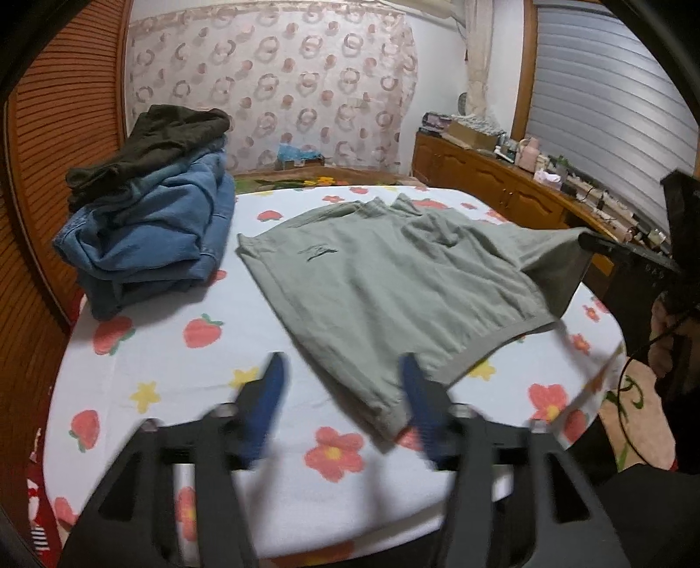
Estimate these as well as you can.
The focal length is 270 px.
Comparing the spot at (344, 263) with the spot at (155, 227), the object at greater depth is the spot at (344, 263).
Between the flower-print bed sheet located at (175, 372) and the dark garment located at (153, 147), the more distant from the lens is the dark garment.
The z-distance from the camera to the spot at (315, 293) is 8.9 inches.
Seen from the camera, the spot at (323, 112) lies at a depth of 67.0 inches.
